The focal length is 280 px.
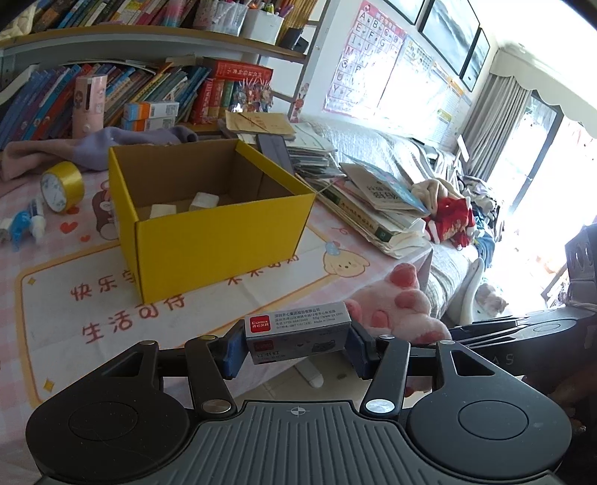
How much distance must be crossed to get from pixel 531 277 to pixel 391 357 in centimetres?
413.9

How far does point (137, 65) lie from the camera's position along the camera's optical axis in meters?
0.502

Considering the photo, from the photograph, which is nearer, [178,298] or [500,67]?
[178,298]

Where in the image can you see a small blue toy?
(22,223)

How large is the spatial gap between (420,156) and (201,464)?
2.188 m

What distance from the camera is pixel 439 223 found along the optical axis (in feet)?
5.107

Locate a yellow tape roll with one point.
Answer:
[62, 184]

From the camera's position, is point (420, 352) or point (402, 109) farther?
point (402, 109)

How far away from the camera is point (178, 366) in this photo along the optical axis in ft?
0.277

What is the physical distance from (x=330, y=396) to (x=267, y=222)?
3.182 ft

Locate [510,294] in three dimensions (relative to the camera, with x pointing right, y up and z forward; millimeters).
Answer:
(2135, -378, 2219)

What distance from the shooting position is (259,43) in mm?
607

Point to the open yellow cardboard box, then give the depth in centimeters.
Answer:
[212, 238], 30.0 centimeters

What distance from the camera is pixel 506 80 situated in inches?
87.13

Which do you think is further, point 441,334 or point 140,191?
point 140,191

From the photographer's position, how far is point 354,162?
0.695 metres

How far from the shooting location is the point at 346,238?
55.0 centimetres

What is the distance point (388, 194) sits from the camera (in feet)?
1.951

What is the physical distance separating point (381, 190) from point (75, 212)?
2.061 feet

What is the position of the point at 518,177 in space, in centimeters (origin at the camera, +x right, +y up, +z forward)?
(286.3, 105.5, 271.8)
